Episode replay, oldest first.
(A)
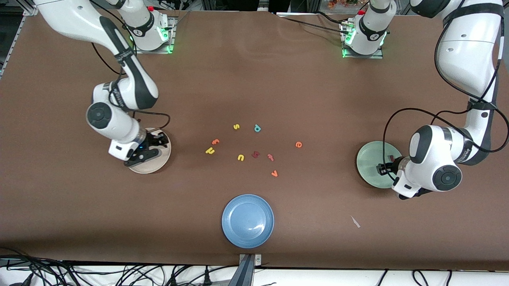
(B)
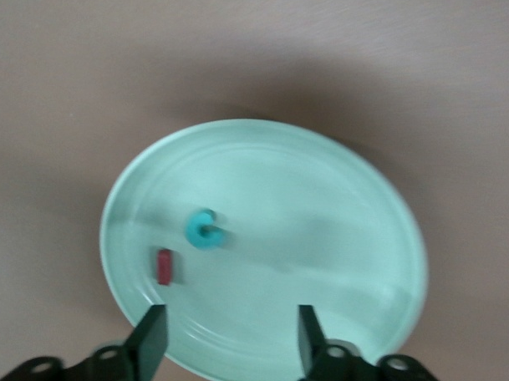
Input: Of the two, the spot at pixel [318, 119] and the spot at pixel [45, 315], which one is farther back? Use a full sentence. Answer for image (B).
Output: From the camera's viewpoint, the farther of the spot at pixel [318, 119] and the spot at pixel [45, 315] is the spot at pixel [45, 315].
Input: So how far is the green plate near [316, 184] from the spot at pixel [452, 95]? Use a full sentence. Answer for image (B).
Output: The straight-line distance between the green plate near [316, 184] and the spot at pixel [452, 95] is 83 mm.
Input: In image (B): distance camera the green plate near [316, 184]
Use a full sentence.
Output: The estimated depth of the green plate near [316, 184] from the camera is 187 mm.
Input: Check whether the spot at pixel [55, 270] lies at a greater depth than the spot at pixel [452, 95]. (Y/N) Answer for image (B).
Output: Y
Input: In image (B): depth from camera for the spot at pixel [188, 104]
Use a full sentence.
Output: The camera is separated from the spot at pixel [188, 104] by 191 mm.
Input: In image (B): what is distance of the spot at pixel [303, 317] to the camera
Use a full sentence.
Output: The distance between the lens and the spot at pixel [303, 317] is 141 mm.
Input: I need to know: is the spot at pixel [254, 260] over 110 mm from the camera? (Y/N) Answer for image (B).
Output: Y
